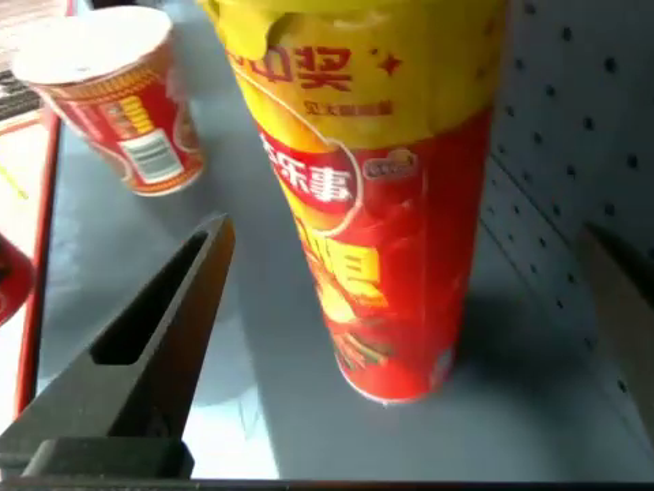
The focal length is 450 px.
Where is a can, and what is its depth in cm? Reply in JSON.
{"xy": [94, 62], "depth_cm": 26.0}
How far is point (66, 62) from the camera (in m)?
0.262
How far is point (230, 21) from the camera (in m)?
0.080
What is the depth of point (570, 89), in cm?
17.6
